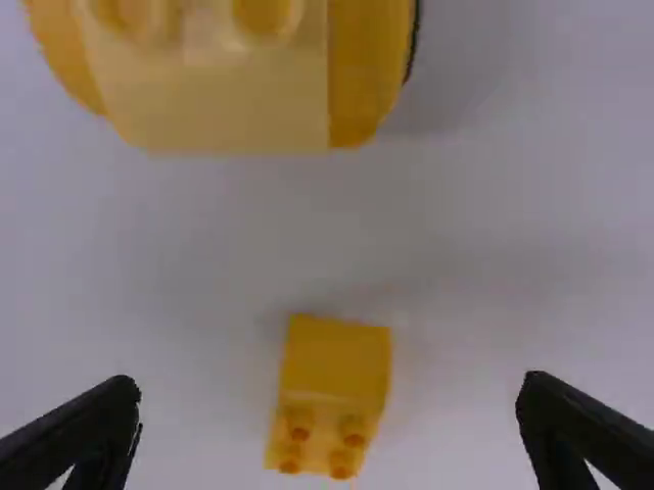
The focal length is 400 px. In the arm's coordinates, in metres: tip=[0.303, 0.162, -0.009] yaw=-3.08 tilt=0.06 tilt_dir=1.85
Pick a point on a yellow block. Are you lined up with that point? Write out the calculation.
Yellow block: pixel (332, 382)
Going straight down, the gripper lands at: (330, 337)
Gap right in the image ≈ 0.001 m
Gap up in the image ≈ -0.008 m
Image right, in the arm's axes = (cos(yaw), sin(yaw)) = (cos(-3.08), sin(-3.08)) = (-0.998, -0.062)
Image up, in the arm's axes = (-sin(yaw), cos(yaw)) = (0.062, -0.998)
Move = gap right × image right + gap up × image up = 0.001 × (-0.998, -0.062) + (-0.008) × (0.062, -0.998) = (-0.001, 0.008) m
Target = tip + move = (0.303, 0.162) + (-0.001, 0.008) = (0.302, 0.170) m
Length of the move = √((-0.001)² + 0.008²) = 0.008 m
Lined up (within 0.02 m)? 0.008 < 0.02, so yes
